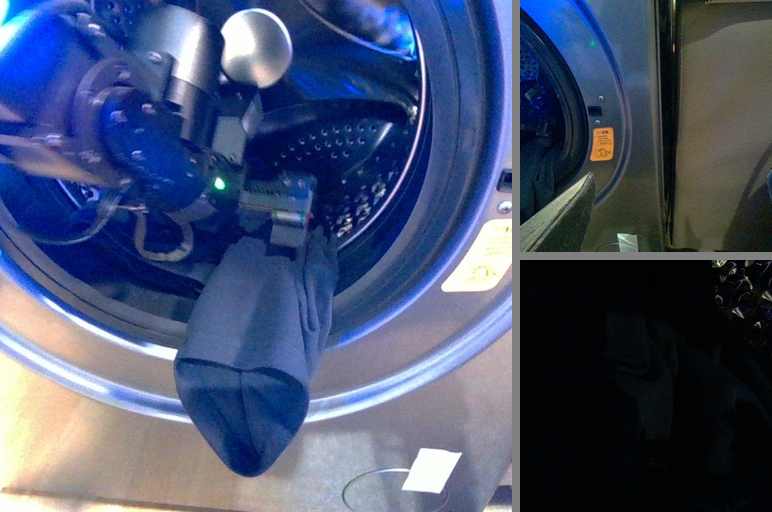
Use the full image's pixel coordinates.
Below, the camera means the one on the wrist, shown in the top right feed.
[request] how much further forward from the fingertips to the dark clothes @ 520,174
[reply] 19.3 centimeters
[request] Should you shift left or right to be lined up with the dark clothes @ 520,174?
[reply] Left
